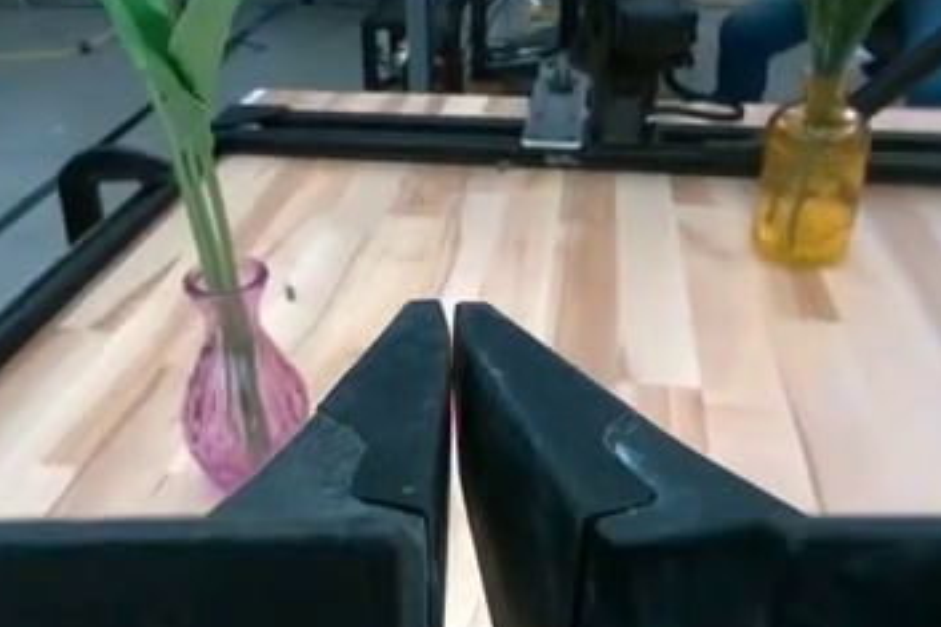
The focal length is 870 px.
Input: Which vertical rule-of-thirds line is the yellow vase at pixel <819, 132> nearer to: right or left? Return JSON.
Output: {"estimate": "right"}
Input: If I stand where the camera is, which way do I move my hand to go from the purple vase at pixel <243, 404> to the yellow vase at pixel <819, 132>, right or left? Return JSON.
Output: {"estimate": "right"}
